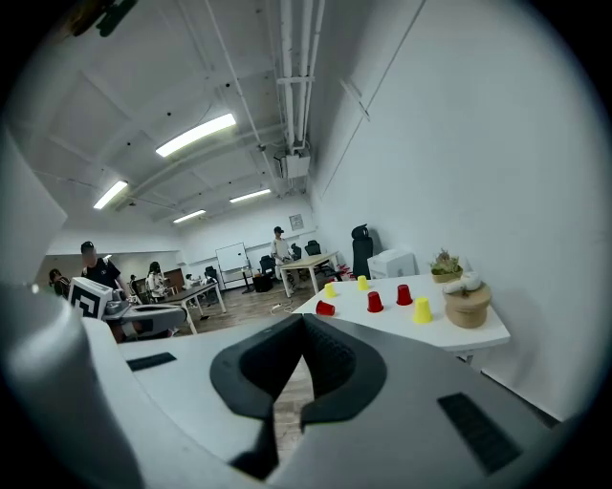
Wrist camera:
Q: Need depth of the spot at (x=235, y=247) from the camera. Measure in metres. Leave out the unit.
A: 5.28
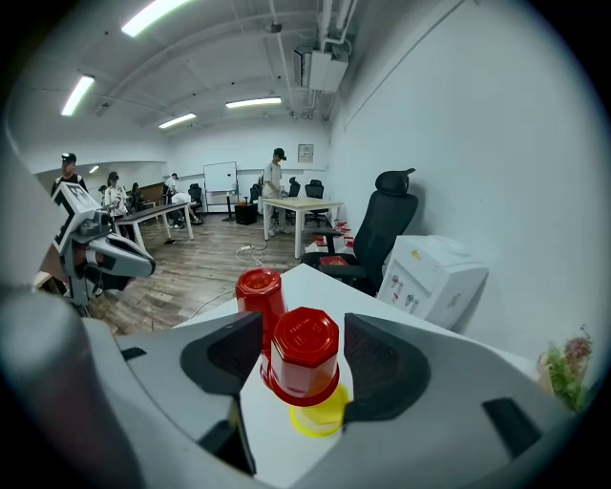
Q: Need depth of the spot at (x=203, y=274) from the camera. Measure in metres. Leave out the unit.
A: 1.61
